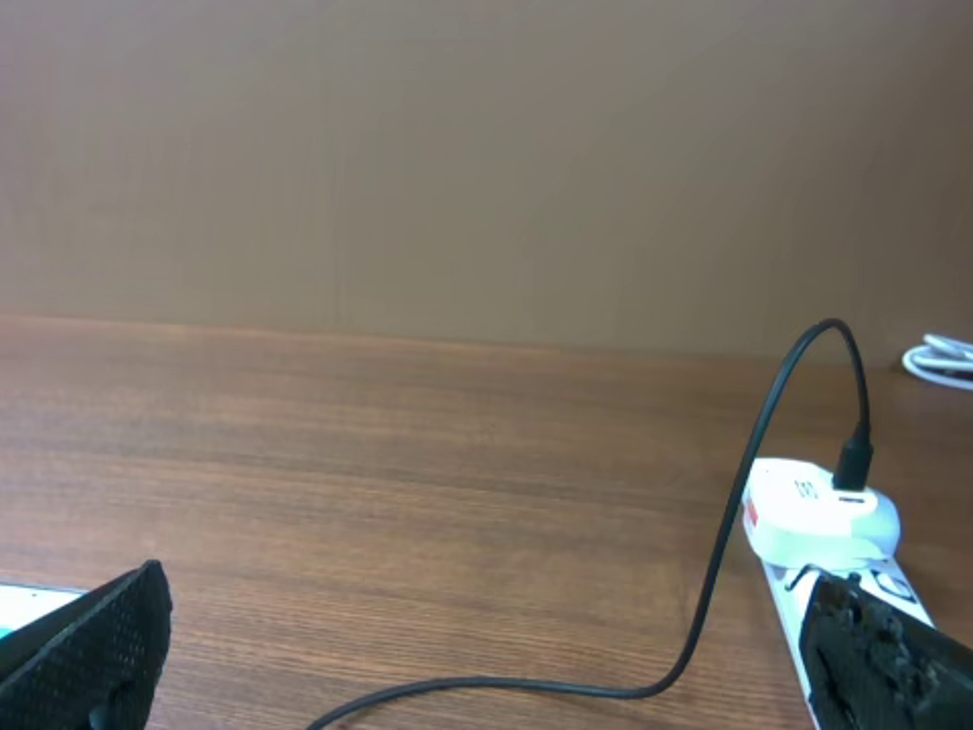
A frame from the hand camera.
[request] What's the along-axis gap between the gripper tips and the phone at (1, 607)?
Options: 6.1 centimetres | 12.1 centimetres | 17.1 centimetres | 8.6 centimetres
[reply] 17.1 centimetres
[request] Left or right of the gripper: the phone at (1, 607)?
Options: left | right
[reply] left
